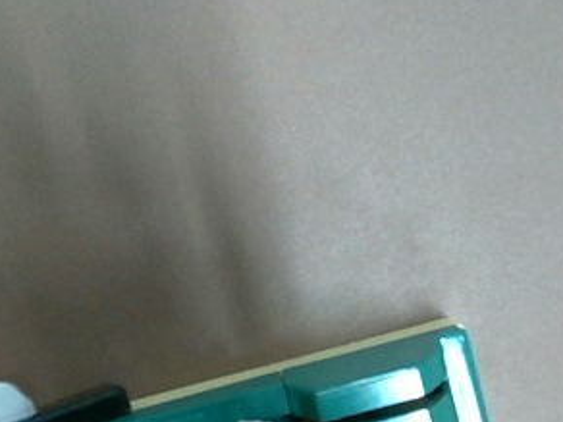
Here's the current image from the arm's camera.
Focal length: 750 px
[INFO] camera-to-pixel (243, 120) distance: 22.6 cm.
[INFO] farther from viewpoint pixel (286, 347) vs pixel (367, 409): Pixel (286, 347).
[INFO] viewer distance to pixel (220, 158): 22.5 cm.
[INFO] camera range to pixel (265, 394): 19.3 cm.
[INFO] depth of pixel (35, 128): 22.4 cm.
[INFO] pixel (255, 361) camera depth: 22.3 cm.
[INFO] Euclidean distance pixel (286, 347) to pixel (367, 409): 4.9 cm.
